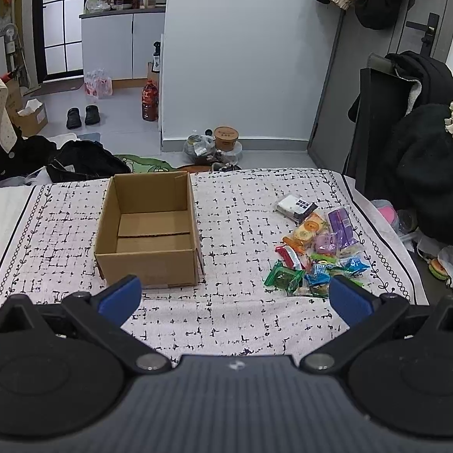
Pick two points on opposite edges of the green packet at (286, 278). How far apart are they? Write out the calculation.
Actual size ≈ 5.8 cm
Endpoints: (269, 272), (300, 284)
Size in the image = √((300 − 269)² + (284 − 272)²) = 33 px
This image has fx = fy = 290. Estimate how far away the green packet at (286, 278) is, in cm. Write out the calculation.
Depth = focal length × actual size ÷ size in the image = 290 × 5.8 ÷ 33 = 51.0 cm
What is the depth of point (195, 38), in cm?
125.1
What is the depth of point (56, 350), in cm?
5.5
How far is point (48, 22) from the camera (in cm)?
205.1
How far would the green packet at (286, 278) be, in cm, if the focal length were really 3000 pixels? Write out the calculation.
Depth = focal length × actual size ÷ size in the image = 3000 × 5.8 ÷ 33 = 527.3 cm
